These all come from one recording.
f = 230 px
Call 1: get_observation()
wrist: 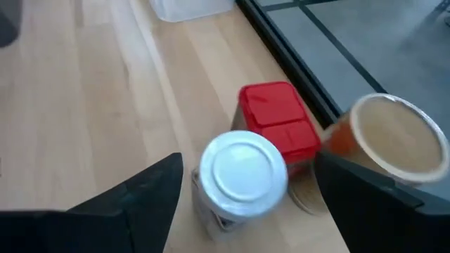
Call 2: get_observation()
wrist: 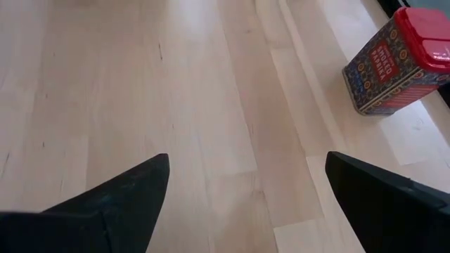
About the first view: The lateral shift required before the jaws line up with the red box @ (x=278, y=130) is 2.6 centimetres to the right.
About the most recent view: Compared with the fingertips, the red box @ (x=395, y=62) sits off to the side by 13.8 centimetres to the right.
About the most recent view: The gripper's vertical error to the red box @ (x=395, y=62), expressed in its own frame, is 4.0 centimetres up.
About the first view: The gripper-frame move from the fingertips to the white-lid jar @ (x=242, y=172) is 0.2 centimetres to the left, 0.3 centimetres down and 0.0 centimetres forward.
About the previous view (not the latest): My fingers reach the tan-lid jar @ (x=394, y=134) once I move 8.9 centimetres to the right, 0.6 centimetres up and 2.8 centimetres forward.
